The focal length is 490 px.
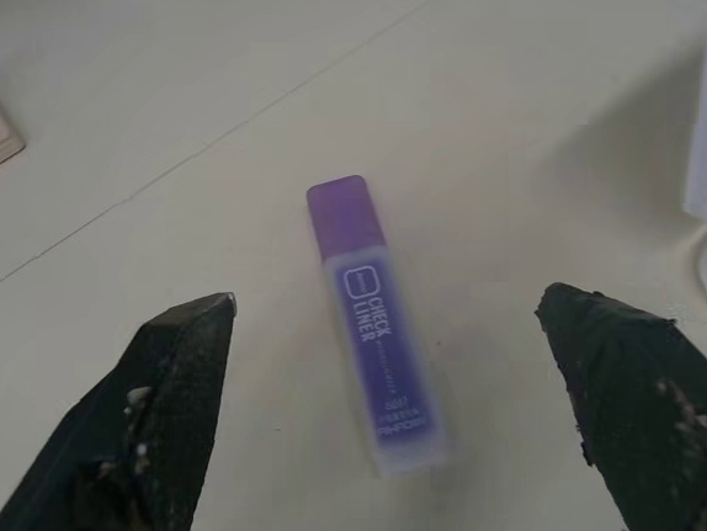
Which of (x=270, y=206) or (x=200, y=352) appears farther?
(x=270, y=206)

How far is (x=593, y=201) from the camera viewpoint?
20.0 centimetres

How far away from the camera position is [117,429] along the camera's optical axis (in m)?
0.060

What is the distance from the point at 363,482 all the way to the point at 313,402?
32 mm

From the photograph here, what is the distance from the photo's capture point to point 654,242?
19.0 cm

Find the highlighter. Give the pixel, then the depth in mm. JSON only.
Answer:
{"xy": [377, 360], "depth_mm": 167}

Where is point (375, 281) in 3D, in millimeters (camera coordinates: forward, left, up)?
(180, -8, -6)

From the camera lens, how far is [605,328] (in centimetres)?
7.8

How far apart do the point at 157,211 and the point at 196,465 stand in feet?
0.572

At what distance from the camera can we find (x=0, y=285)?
0.216m

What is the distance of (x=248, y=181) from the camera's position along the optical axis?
8.96 inches

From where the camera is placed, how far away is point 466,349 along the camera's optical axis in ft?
0.591

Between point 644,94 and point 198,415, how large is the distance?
23.6 cm

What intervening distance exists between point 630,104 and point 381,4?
148mm

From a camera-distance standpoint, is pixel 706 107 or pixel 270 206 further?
pixel 270 206

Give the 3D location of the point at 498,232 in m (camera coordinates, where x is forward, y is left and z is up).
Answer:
(0.200, -0.059, 0.014)

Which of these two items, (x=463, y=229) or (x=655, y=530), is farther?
(x=463, y=229)

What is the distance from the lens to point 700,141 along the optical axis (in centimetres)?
15.1
